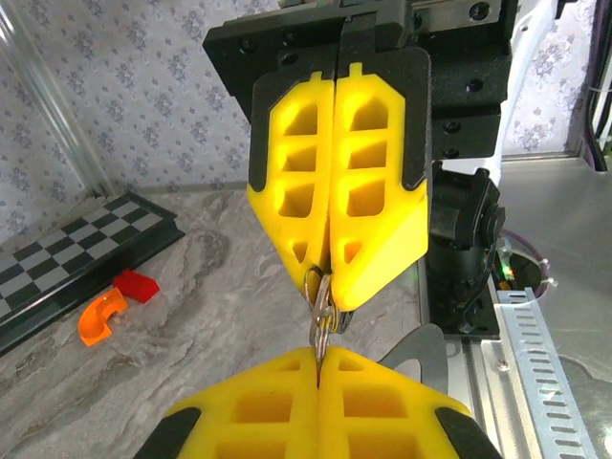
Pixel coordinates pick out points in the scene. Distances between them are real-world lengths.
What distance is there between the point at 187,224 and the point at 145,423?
367 millimetres

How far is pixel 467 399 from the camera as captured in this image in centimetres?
34.8

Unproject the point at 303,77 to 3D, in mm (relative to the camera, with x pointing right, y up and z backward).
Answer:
(-2, 45, -111)

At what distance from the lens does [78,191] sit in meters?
0.866

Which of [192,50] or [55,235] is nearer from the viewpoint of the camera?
[55,235]

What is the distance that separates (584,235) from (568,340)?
184 mm

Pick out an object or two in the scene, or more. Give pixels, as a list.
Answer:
- keyring (321,314)

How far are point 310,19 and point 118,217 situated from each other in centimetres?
64.0

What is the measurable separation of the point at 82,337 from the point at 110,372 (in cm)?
7.4

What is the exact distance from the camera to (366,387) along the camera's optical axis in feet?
0.234

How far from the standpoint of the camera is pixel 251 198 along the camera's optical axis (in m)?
0.109

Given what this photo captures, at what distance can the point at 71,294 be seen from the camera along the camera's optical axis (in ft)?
1.748

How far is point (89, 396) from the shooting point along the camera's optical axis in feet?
1.372

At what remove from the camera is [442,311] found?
1.383 feet

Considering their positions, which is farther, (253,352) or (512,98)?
(253,352)

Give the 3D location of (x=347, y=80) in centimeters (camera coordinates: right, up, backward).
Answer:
(1.0, 4.2, -10.5)

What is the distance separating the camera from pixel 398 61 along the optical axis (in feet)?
0.333

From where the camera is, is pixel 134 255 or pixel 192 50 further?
pixel 192 50
